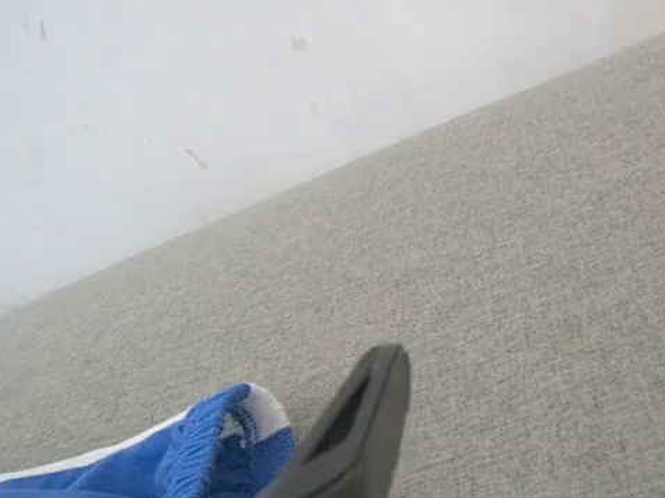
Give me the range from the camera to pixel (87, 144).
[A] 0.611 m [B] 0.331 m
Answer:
A
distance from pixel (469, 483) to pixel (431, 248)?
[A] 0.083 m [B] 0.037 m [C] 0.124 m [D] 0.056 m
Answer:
C
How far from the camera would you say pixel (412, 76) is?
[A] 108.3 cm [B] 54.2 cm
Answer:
B
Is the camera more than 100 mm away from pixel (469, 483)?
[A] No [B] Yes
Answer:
B
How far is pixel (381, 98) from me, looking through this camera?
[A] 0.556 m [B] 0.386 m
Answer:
A
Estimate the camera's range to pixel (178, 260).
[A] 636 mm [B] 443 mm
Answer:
B
